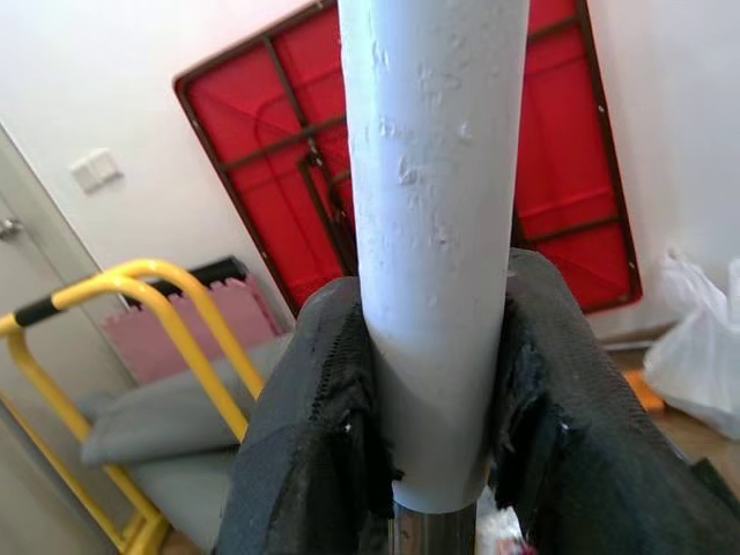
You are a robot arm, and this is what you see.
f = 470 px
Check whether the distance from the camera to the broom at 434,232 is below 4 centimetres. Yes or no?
No.

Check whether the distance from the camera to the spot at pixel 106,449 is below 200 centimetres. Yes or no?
Yes.

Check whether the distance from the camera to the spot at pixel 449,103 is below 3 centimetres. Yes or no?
No.

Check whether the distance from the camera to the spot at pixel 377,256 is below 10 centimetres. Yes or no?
Yes.

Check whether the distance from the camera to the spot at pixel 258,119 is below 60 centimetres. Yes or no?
No.

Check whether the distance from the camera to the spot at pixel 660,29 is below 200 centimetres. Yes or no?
Yes.

